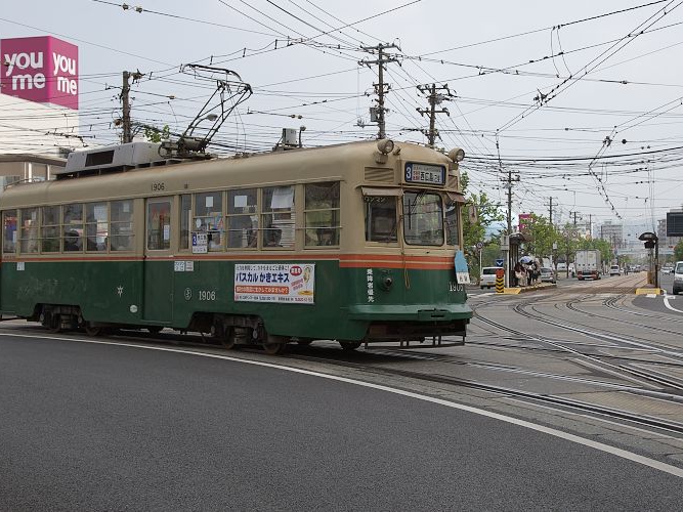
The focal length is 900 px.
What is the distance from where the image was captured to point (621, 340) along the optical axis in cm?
1603

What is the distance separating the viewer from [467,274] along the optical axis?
42.6ft

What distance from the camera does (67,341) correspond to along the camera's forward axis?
15.6 meters

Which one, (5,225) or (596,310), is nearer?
(5,225)

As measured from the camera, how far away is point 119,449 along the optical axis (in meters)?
6.53

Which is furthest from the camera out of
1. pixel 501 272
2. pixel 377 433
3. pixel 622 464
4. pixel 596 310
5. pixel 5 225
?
pixel 501 272

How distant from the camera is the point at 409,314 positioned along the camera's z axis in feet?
39.6

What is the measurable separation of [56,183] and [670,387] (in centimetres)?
1227

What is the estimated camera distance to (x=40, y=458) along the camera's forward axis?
6.25m

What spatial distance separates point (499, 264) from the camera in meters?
60.5

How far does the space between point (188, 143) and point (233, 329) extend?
4138 mm

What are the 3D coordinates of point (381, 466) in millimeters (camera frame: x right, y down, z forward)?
(265, 1397, 5947)

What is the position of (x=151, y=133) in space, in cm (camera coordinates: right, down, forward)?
(-811, -521, 3822)

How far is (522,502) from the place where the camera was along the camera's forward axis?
507 centimetres

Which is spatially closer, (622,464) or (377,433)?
(622,464)

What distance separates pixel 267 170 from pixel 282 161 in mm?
291

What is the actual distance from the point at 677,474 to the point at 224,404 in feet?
14.0

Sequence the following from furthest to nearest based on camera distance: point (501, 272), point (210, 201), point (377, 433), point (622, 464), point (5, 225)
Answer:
1. point (501, 272)
2. point (5, 225)
3. point (210, 201)
4. point (377, 433)
5. point (622, 464)

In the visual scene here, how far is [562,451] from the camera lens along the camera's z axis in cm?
639

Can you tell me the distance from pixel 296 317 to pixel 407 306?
157cm

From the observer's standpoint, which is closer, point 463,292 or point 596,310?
point 463,292

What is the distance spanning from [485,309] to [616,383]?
17.7 meters

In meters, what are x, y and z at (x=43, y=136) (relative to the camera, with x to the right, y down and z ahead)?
(-24.75, -9.91, 74.62)
